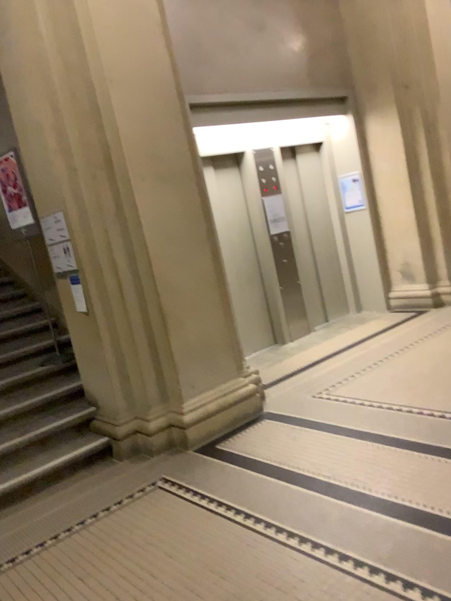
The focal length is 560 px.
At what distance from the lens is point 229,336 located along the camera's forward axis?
4370mm

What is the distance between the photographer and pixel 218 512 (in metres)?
3.00

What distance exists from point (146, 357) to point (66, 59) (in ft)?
6.97

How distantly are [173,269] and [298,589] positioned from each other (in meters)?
2.32

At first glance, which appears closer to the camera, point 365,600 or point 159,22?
point 365,600

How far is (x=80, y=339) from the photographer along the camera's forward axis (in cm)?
423

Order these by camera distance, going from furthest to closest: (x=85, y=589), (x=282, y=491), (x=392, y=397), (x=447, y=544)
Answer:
1. (x=392, y=397)
2. (x=282, y=491)
3. (x=85, y=589)
4. (x=447, y=544)

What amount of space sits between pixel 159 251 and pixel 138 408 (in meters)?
1.17

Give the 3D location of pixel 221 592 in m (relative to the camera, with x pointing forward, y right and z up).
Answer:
(2.34, -0.02, -1.20)

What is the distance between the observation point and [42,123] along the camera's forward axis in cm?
387

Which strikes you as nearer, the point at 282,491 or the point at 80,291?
the point at 282,491

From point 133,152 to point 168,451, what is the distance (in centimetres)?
209

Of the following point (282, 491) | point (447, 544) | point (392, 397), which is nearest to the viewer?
point (447, 544)

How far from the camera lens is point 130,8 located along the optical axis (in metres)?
3.80

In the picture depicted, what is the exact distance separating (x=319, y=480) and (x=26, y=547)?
5.33ft

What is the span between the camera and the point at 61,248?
13.6ft

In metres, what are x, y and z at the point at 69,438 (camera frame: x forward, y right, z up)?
(4.26, -1.17, -1.03)

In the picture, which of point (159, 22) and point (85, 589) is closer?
point (85, 589)

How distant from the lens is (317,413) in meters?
4.06

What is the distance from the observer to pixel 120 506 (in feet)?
10.9

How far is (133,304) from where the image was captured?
400cm

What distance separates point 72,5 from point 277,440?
323cm

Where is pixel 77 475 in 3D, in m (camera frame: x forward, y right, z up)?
(3.90, -1.01, -1.20)
